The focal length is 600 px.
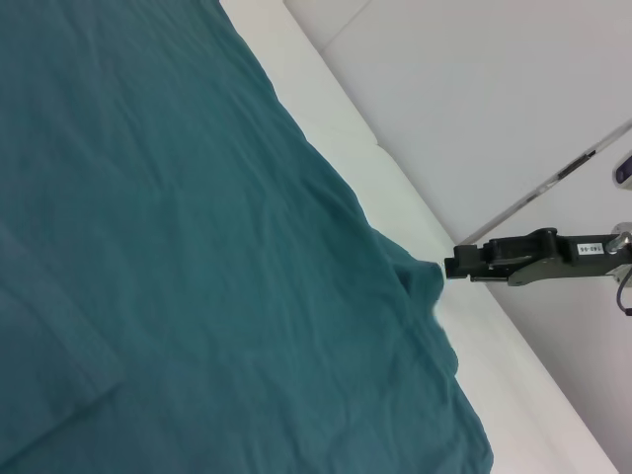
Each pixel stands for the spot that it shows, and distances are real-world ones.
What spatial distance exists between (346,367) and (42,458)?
0.712 ft

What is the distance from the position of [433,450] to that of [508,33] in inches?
23.62

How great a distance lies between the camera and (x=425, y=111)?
33.73 inches

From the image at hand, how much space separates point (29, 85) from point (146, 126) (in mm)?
79

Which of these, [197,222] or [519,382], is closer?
[197,222]

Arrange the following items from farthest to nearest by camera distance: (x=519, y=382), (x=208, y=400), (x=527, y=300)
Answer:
(x=527, y=300) > (x=519, y=382) > (x=208, y=400)

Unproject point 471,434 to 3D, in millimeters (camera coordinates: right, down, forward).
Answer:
(120, 144, 448)

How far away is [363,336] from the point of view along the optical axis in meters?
0.432

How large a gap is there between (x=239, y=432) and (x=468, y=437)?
8.95 inches

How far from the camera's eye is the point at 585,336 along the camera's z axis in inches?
30.07

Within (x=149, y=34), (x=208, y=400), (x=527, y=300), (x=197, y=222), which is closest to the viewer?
(x=208, y=400)

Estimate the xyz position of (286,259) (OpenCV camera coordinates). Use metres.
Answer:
(-0.016, 0.013, 0.422)

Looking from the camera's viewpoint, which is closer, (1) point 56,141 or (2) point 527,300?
(1) point 56,141

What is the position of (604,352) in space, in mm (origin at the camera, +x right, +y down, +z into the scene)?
(366, 138, 754)

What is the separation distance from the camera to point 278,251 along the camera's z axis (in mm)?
421

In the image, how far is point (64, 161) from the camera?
0.309 m

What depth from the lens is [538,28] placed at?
0.777 metres

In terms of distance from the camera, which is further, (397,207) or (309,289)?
(397,207)

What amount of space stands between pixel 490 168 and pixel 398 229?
216mm

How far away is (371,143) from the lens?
835 mm

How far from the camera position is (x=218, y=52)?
570 mm

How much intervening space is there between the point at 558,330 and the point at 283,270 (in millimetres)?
509

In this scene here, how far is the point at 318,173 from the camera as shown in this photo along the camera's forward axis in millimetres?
557
